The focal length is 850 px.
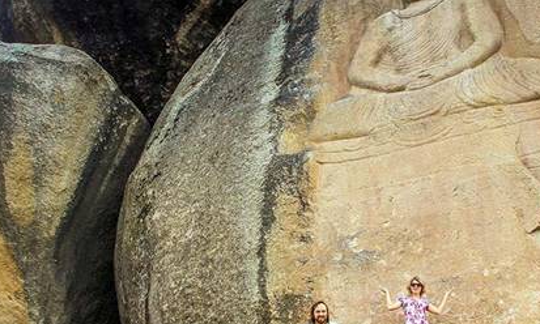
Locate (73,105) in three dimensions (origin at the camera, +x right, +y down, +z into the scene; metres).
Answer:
(-1.95, -0.57, 8.64)

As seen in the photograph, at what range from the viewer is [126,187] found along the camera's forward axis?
852cm

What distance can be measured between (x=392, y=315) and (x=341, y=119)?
194cm

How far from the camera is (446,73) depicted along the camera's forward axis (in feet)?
23.8

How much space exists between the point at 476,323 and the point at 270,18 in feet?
13.6

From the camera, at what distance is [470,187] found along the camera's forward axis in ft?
21.3

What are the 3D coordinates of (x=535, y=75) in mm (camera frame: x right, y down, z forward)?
(2157, -708, 6857)

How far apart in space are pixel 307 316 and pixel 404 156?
1.56 meters

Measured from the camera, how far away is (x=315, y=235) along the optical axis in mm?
6824

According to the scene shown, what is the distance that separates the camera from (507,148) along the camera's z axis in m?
6.57

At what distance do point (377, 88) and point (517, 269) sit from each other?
2.27 metres

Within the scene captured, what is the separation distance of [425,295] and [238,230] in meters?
1.76

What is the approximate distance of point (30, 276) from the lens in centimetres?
779

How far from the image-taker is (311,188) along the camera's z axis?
7.10 m

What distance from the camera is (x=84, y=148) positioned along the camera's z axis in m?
8.53

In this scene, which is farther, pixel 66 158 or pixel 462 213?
pixel 66 158

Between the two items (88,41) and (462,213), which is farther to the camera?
(88,41)

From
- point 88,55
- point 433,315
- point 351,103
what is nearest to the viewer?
point 433,315

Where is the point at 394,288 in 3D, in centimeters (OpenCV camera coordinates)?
(93, 94, 631)

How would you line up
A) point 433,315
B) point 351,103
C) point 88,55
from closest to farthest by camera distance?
point 433,315, point 351,103, point 88,55

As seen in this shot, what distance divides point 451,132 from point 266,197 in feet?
5.31

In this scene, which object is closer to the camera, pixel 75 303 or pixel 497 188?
pixel 497 188

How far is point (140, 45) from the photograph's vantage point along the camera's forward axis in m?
10.2
